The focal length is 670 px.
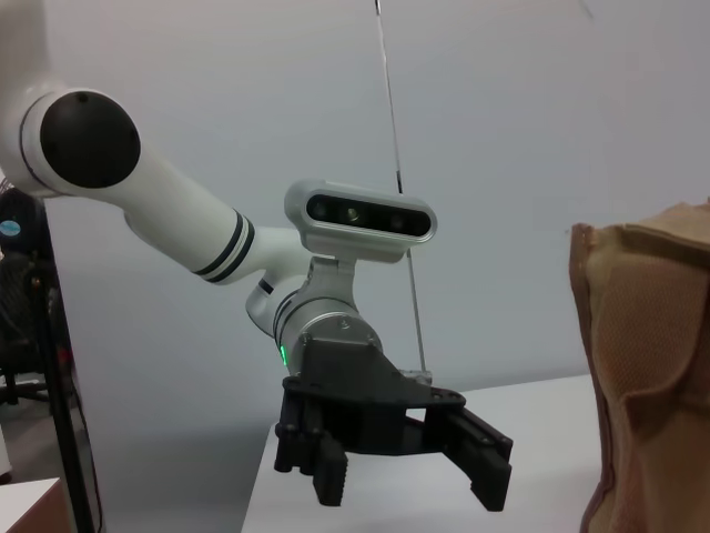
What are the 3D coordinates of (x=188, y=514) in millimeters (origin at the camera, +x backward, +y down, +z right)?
(-845, 307, -218)

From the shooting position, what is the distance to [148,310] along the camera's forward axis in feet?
2.645

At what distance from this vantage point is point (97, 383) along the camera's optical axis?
0.819m

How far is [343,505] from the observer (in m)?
0.559

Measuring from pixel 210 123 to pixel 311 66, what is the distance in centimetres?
13.5

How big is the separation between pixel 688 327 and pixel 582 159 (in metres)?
0.545

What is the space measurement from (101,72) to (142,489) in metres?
0.501

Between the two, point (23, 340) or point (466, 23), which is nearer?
point (466, 23)

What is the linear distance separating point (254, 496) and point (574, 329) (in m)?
0.437

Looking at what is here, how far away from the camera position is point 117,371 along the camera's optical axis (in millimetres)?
817

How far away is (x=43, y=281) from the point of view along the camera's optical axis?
5.087ft

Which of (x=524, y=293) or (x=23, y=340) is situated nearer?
(x=524, y=293)

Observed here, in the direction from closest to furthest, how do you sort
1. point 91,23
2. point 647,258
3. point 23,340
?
1. point 647,258
2. point 91,23
3. point 23,340

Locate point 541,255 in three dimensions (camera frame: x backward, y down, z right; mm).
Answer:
(-813, -15, 217)

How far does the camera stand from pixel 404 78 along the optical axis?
785mm

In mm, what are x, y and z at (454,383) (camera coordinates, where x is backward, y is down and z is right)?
(-830, 143, 113)

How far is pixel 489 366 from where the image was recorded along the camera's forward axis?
32.62 inches

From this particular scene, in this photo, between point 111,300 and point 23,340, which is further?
point 23,340

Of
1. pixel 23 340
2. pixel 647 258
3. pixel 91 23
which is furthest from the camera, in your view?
pixel 23 340

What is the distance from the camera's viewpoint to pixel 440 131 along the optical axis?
794 mm

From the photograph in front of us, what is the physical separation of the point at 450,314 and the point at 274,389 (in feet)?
0.771

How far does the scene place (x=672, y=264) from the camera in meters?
0.298

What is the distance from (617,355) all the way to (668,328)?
0.026 metres
